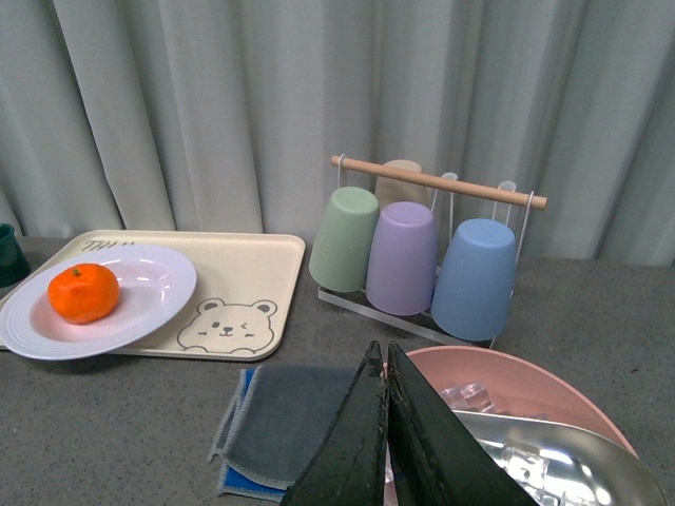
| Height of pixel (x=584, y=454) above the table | 10 cm |
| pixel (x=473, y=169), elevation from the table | 12 cm |
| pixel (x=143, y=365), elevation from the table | 0 cm |
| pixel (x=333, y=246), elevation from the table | 11 cm |
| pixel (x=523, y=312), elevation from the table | 0 cm |
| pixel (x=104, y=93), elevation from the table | 24 cm |
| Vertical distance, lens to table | 35 cm |
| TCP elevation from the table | 28 cm |
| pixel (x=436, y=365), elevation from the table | 9 cm |
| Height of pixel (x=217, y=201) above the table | 8 cm |
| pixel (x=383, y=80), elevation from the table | 25 cm |
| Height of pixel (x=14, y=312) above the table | 4 cm |
